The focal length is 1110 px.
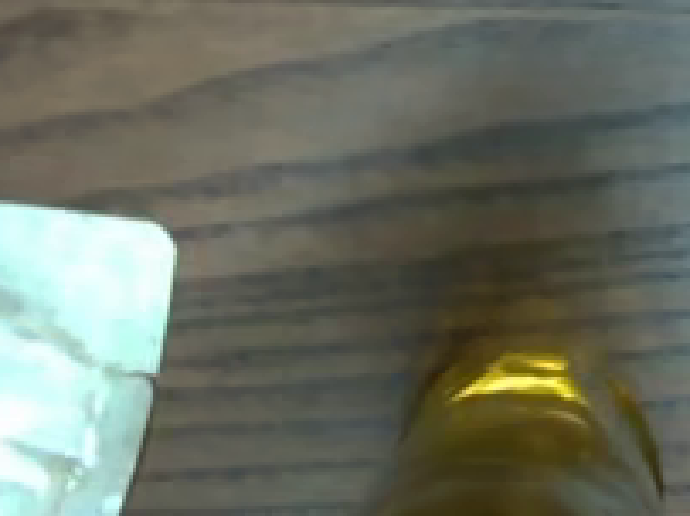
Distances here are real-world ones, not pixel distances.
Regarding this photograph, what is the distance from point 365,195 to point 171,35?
47 mm

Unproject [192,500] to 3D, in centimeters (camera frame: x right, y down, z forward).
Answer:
(-2.7, 4.4, 20.8)

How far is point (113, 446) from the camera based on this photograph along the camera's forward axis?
20.8 cm

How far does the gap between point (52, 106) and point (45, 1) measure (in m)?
0.020

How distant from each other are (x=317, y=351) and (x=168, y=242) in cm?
3.4

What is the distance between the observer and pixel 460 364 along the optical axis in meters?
0.196

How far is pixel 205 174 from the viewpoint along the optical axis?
206mm

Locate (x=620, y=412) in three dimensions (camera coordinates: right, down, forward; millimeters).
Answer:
(48, 27, 189)

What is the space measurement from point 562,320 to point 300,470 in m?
0.055

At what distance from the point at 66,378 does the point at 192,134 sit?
49 millimetres

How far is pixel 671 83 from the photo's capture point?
186 mm

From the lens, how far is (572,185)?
19.1cm

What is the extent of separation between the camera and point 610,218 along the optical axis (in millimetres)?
189

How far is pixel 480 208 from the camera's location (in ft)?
0.639

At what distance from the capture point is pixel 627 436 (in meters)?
0.189

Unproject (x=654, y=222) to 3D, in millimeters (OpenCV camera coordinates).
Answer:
(54, -6, 188)

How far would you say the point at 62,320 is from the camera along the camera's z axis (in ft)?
0.683

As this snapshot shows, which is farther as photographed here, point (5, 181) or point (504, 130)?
point (5, 181)

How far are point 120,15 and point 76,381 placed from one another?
0.222 ft
